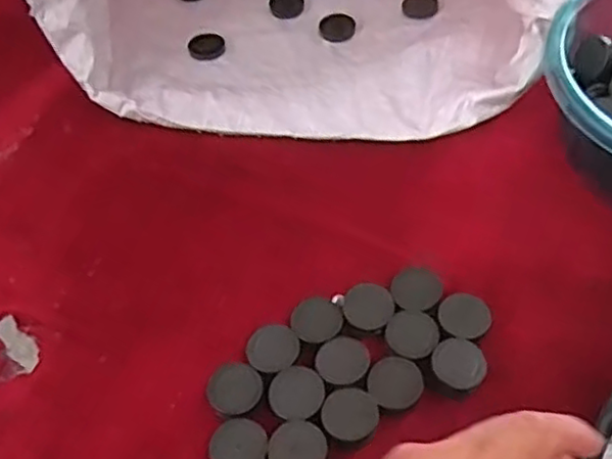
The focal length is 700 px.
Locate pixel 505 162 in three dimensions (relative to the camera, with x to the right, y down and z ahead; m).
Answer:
(0.150, -0.051, 0.528)

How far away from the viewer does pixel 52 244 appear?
518mm

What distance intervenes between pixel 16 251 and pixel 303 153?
224 millimetres

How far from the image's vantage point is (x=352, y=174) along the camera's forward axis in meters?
0.531

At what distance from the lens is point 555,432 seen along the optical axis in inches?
11.50

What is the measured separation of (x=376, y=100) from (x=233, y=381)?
261 mm

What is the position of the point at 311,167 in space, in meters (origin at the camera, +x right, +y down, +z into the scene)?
(0.004, -0.048, 0.537)

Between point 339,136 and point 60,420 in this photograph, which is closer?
point 60,420

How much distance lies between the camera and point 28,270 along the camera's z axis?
51.2 cm

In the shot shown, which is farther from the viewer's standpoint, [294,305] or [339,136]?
[339,136]

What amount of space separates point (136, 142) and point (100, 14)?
4.52 inches

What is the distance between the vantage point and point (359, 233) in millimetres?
500

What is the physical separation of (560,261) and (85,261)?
33.7 centimetres

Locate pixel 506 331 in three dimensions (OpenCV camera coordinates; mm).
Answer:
(133, 68, 465)

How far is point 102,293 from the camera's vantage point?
0.491 m

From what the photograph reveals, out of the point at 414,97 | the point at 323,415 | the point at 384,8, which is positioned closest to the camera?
the point at 323,415

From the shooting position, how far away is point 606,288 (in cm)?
47.4

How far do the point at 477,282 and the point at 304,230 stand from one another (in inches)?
4.93

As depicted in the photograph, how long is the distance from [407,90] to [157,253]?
241 mm

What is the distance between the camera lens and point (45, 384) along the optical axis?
45.9 centimetres

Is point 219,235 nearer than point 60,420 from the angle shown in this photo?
No

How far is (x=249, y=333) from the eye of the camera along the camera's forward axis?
45.3 centimetres

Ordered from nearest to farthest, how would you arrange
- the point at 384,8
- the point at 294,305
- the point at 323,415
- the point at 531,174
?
the point at 323,415 → the point at 294,305 → the point at 531,174 → the point at 384,8
